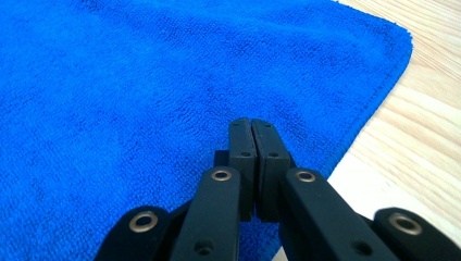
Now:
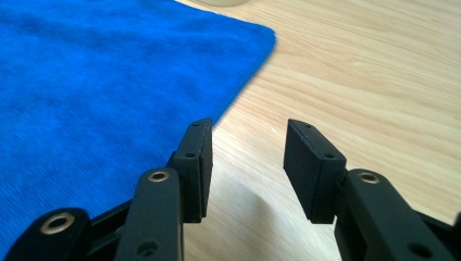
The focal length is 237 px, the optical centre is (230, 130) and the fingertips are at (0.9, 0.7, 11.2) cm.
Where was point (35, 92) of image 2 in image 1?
[96, 102]
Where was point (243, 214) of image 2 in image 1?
out of view
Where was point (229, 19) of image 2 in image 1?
[344, 7]
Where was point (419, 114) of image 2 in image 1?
out of view
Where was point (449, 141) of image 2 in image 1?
out of view
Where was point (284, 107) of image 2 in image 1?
[403, 151]
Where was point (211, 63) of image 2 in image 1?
[319, 79]
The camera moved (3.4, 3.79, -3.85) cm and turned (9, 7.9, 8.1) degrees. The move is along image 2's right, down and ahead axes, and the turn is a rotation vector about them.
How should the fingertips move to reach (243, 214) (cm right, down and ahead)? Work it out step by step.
Match in image 1: out of view, so can't triangulate
Depth ≈ 13.8 cm
Right of the camera = (x - centre x) * depth / focal length = (243 - 230) * 13.8 / 237 = 0.8 cm
Down from the camera = (y - centre y) * depth / focal length = (214 - 130) * 13.8 / 237 = 4.9 cm
From the fingertips = (right, down, depth) - fingertips = (0.8, 4.9, 13.8) - (0.9, 0.7, 11.2) = (-0.1, 4.2, 2.6) cm
Would closing now pinch that exact spot? no
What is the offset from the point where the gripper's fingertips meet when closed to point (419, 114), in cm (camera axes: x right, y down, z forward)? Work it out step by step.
Match in image 1: out of view, so can't triangulate
Depth ≈ 18.7 cm
Right of the camera ≈ 15.1 cm
Down from the camera ≈ -1.2 cm
From the fingertips = (right, down, depth) - fingertips = (15.1, -1.2, 18.7) - (0.9, 0.7, 11.2) = (14.2, -1.9, 7.5) cm
Would closing now pinch that exact spot? no
